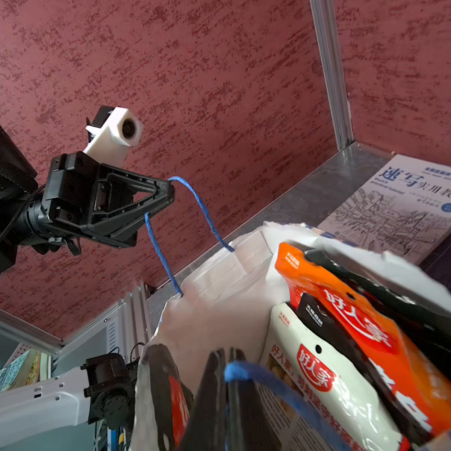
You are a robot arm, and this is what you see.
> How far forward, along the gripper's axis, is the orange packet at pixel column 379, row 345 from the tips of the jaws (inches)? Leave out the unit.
3
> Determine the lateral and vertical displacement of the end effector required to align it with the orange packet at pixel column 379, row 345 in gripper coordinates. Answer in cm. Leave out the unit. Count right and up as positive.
[12, -8]
